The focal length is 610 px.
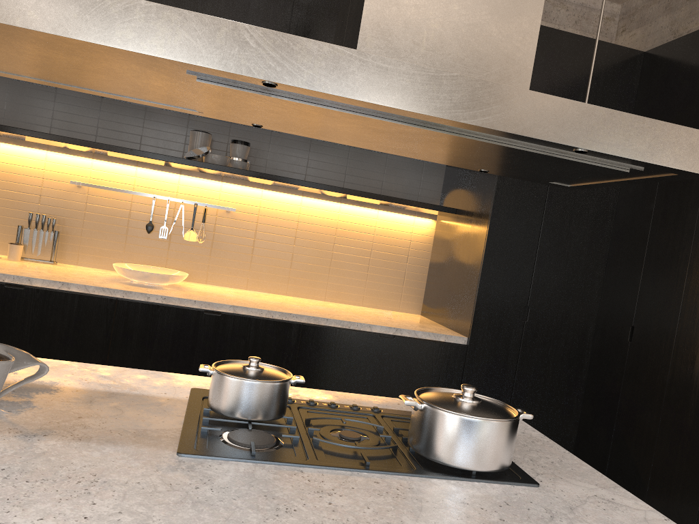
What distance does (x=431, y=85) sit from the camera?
3.81 ft

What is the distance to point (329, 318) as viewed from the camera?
378 centimetres

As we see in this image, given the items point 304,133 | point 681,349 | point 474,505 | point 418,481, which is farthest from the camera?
point 681,349

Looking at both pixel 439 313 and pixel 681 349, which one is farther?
pixel 439 313

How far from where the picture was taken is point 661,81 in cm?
384

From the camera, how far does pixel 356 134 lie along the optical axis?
56.8 inches

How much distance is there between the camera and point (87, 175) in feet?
14.3

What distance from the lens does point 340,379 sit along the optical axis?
12.4 feet

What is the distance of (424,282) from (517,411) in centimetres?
345

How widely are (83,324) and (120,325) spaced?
0.66 feet

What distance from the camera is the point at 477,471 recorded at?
4.67ft

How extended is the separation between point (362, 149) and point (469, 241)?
1.18 metres

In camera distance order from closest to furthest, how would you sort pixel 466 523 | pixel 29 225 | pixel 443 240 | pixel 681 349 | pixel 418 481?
pixel 466 523, pixel 418 481, pixel 681 349, pixel 29 225, pixel 443 240

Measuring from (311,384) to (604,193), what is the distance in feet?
7.59

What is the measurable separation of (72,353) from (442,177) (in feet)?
9.80

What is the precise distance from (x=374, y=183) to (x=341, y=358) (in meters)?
1.60

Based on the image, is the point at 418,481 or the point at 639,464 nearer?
the point at 418,481

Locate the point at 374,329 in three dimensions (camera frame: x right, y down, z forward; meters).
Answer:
(0.16, 0.43, 3.83)

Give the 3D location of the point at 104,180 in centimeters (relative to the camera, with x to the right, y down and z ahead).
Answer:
(-178, -59, 438)

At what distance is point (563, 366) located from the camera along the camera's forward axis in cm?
408

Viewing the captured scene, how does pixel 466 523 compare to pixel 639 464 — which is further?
pixel 639 464

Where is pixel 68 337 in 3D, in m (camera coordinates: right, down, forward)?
(-1.60, 0.43, 3.45)

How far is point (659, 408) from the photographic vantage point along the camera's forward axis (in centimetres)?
343
